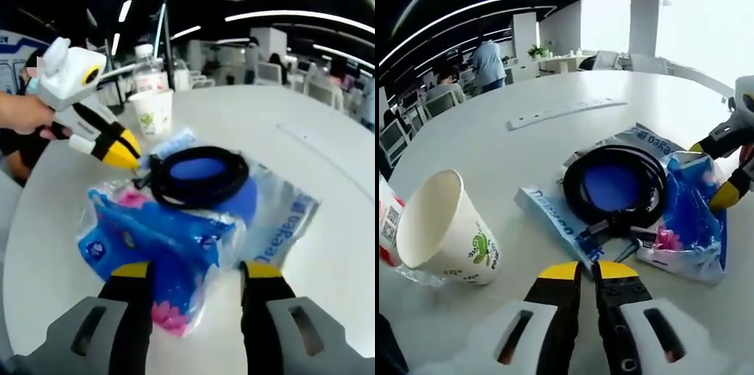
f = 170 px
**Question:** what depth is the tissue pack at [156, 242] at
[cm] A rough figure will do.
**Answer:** Roughly 11 centimeters

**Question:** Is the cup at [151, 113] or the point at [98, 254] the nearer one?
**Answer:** The point at [98, 254]

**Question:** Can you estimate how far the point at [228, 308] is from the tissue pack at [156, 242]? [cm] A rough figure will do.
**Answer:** Roughly 7 centimeters

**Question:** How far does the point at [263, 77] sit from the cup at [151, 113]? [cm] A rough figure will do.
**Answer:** Roughly 264 centimeters

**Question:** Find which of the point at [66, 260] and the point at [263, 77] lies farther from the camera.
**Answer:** The point at [263, 77]

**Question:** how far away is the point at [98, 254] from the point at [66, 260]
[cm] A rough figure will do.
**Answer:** Roughly 6 centimeters

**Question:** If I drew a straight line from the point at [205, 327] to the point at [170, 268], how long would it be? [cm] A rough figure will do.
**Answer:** Roughly 5 centimeters

